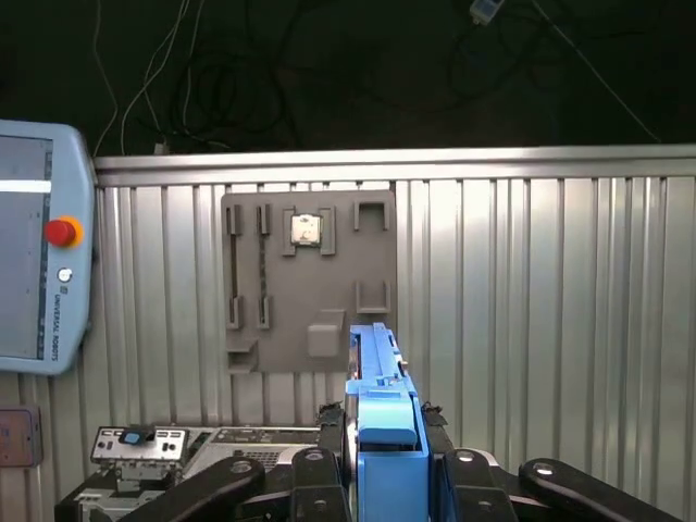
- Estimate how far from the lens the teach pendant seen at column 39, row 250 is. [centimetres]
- 49.8 centimetres
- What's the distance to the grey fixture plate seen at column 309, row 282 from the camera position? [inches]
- 20.3 inches
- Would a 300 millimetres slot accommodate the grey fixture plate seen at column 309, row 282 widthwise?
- yes
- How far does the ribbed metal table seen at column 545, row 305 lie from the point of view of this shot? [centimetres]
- 51.4 centimetres
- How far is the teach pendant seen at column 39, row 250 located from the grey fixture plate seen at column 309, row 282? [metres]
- 0.318 metres
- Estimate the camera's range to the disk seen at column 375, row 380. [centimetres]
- 16.0 centimetres
